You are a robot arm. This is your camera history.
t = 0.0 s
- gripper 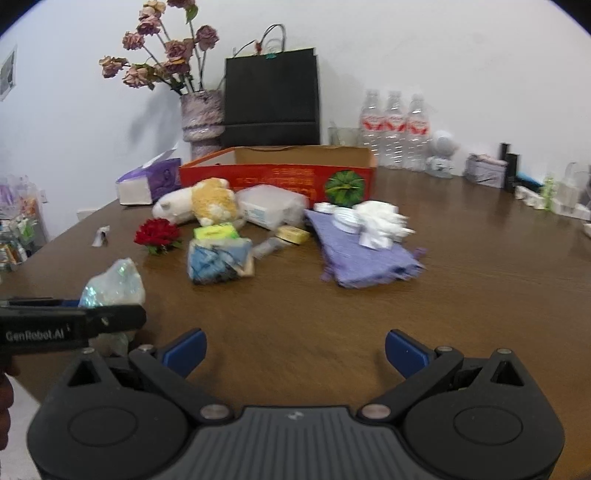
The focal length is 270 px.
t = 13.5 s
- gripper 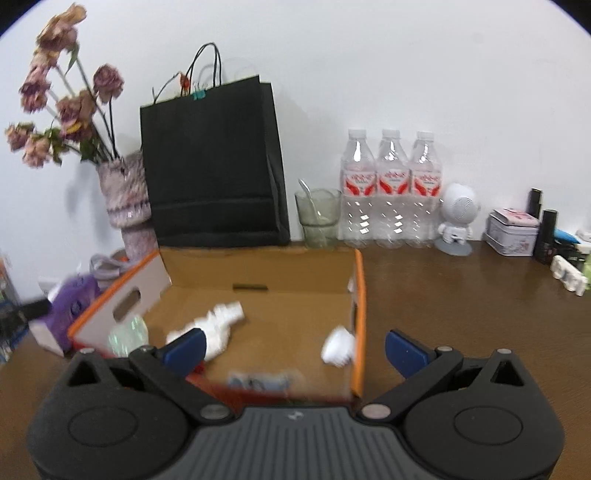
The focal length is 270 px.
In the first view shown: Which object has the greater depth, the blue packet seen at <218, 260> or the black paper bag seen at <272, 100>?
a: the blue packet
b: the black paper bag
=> b: the black paper bag
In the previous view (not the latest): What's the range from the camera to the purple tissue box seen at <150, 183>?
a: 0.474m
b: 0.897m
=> a: 0.474m
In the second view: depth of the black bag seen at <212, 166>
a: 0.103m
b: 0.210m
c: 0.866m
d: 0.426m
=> d: 0.426m
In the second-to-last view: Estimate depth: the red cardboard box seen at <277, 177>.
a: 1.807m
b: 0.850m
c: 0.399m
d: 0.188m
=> c: 0.399m
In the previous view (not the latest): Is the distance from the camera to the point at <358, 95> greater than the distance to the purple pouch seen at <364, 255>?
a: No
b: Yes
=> b: Yes
